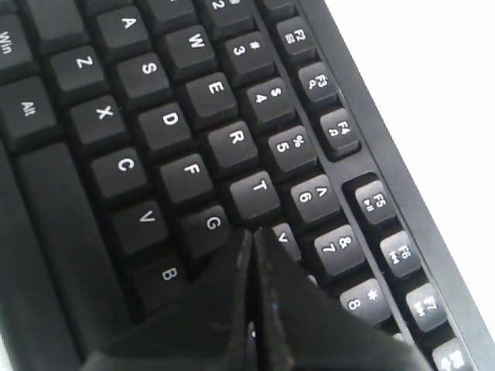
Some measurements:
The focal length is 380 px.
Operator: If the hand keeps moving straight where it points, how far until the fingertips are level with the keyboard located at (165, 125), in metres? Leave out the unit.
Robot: 0.025
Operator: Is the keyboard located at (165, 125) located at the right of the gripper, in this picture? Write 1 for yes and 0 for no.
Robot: 0
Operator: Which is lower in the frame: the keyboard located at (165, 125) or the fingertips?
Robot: the fingertips
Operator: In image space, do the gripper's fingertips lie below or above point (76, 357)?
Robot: above
